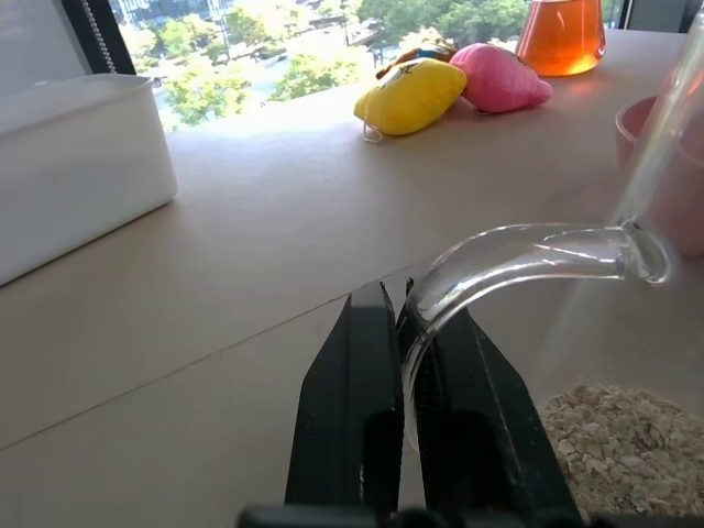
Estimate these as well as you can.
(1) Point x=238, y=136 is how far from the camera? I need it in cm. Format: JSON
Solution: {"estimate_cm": 45.3}
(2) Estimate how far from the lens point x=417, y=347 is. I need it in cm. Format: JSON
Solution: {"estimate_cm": 7.5}
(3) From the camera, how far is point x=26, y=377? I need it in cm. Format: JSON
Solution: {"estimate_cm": 20.4}
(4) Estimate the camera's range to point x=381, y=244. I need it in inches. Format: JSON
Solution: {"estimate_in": 9.9}
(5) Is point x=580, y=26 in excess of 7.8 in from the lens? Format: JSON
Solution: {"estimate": true}
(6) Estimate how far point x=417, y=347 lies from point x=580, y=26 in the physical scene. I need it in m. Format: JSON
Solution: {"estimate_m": 0.503}
